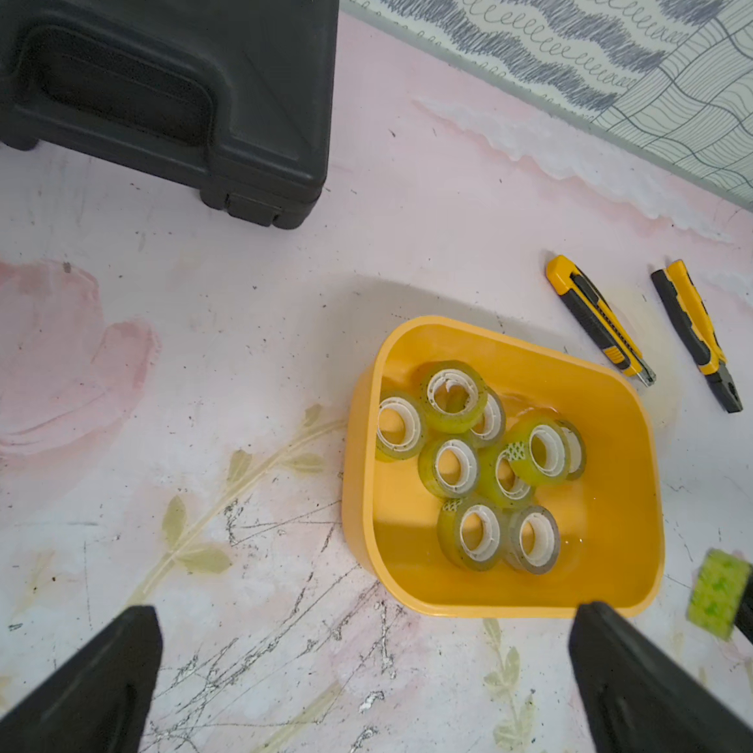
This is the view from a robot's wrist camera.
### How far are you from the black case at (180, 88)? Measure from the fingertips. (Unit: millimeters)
Roughly 284 mm.

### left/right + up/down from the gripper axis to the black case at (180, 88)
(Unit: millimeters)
Left 107 mm, up 115 mm.

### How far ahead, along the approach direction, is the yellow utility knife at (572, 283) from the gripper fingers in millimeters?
Roughly 348 mm.

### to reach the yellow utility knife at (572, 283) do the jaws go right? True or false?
True.

